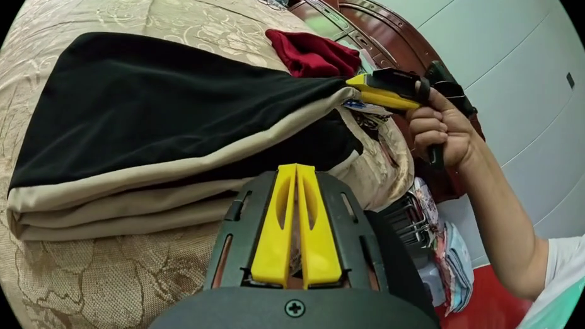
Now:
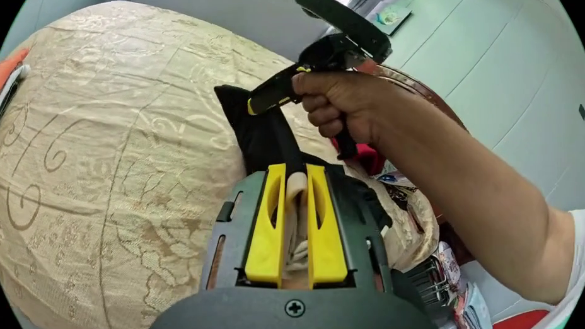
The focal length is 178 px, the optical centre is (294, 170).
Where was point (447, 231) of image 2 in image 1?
[422, 168]
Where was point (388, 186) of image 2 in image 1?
[354, 113]
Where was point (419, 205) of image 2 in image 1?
[391, 137]
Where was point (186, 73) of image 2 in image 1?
[95, 7]
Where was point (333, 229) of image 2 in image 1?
moved
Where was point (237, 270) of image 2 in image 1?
on the gripper
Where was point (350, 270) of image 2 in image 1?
on the gripper
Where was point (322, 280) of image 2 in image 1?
on the gripper
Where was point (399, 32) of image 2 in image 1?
out of view
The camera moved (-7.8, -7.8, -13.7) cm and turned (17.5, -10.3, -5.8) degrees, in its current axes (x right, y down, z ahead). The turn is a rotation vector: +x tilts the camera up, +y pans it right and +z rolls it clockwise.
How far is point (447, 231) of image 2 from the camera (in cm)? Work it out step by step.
Same point in image 1: (422, 168)
Lens distortion: too large to triangulate
Depth by eye ~ 86.8 cm
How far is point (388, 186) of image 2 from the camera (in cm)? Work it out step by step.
Same point in image 1: (354, 113)
Lens distortion: too large to triangulate
Depth by eye ~ 88.4 cm
